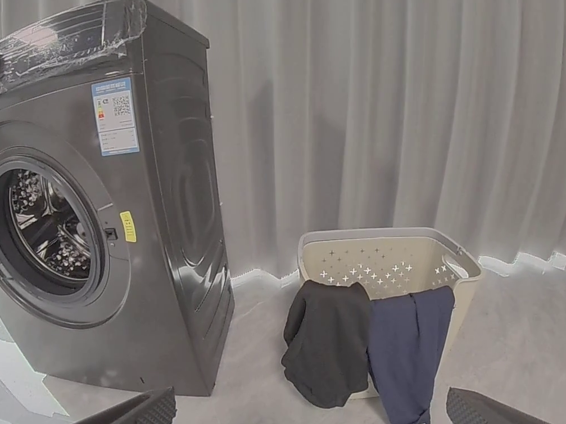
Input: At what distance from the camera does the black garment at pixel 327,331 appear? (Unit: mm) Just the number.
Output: 496
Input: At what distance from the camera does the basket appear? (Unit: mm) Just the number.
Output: 769
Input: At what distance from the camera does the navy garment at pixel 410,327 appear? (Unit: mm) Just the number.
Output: 512
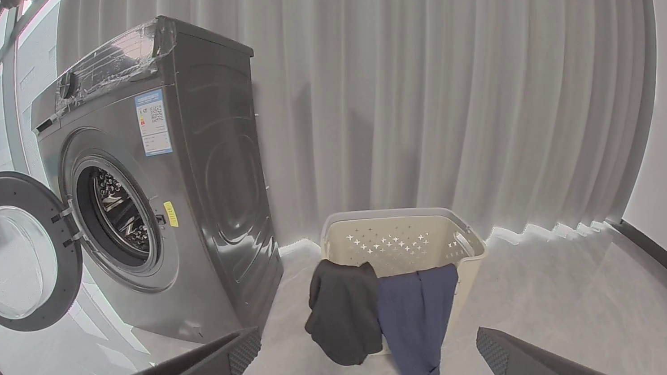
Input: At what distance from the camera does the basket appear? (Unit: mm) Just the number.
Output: 715
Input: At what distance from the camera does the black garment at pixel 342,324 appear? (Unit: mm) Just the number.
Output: 454
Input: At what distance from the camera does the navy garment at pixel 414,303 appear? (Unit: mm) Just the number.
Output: 456
